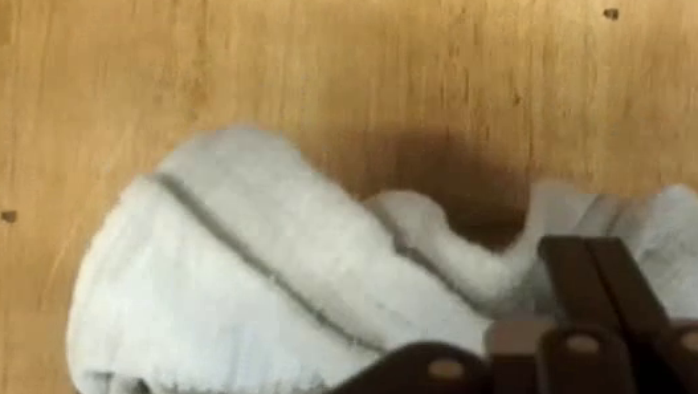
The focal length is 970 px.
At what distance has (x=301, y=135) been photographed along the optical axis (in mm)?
371

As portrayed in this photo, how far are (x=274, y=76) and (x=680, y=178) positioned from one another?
0.517ft

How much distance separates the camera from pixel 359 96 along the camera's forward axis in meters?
0.37

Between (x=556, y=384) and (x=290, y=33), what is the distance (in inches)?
10.71

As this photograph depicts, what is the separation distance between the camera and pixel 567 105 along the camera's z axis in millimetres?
360

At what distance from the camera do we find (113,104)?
1.242 feet

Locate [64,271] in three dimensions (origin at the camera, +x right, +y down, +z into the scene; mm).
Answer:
(-109, 28, 383)

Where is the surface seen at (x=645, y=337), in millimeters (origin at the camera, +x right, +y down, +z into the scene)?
(40, 19, 130)

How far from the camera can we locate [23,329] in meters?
0.39

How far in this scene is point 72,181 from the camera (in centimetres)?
38.1

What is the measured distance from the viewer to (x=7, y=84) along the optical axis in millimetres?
382

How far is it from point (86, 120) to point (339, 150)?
98 millimetres

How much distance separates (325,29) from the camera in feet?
1.21

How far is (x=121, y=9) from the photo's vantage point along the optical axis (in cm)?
37.6

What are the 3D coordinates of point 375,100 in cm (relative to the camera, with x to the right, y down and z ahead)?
(1.0, -3.7, 36.8)

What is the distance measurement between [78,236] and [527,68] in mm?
184
